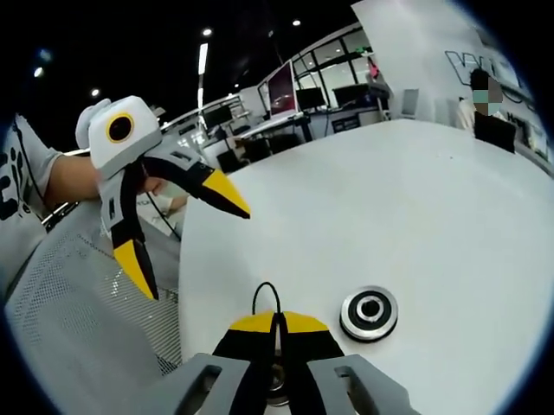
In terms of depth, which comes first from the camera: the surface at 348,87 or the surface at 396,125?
surface at 396,125

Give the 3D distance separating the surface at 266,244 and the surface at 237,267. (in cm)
4.7

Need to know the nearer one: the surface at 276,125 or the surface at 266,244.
surface at 266,244

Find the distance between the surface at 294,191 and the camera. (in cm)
32.9

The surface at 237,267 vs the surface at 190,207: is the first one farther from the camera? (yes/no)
No.

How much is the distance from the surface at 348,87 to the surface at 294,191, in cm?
314.8

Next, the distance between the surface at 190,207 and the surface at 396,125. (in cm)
87.1

